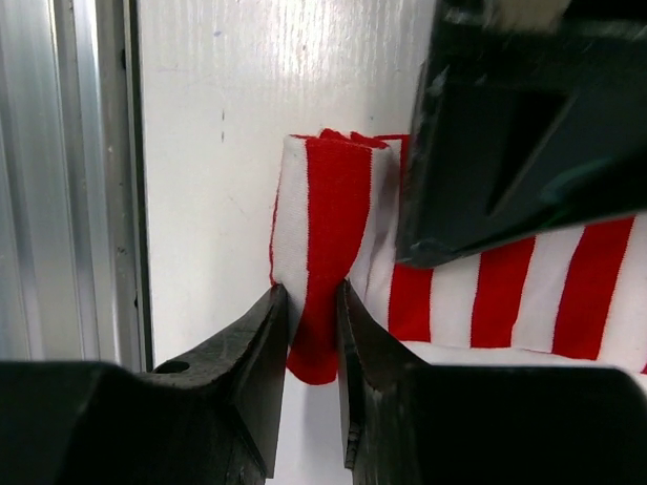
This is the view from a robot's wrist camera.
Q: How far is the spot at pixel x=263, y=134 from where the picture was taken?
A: 6.2 in
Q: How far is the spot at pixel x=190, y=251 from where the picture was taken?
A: 6.8 in
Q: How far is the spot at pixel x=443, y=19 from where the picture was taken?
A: 2.4 in
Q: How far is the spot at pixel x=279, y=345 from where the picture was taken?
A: 4.5 in
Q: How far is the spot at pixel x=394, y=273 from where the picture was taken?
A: 6.2 in
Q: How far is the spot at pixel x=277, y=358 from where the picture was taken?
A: 4.4 in
